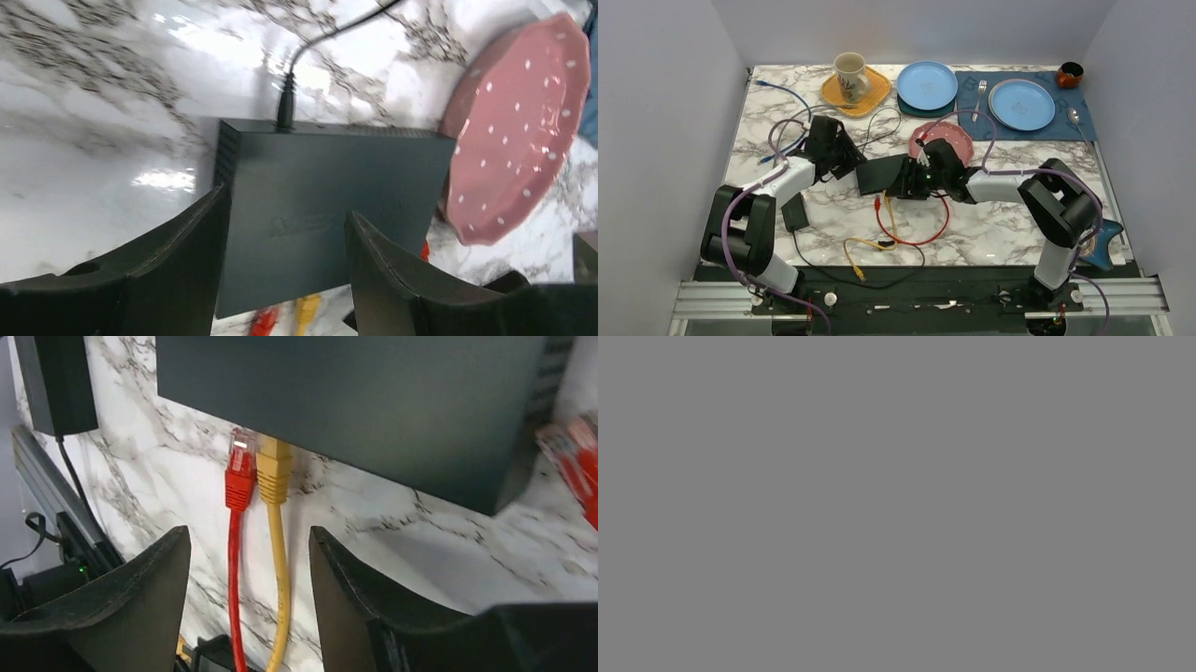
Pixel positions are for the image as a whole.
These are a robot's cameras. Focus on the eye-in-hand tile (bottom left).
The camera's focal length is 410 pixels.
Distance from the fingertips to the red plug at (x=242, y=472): 50 millimeters.
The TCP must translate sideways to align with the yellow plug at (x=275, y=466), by 10 millimeters right.
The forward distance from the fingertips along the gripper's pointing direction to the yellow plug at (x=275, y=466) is 29 millimeters.
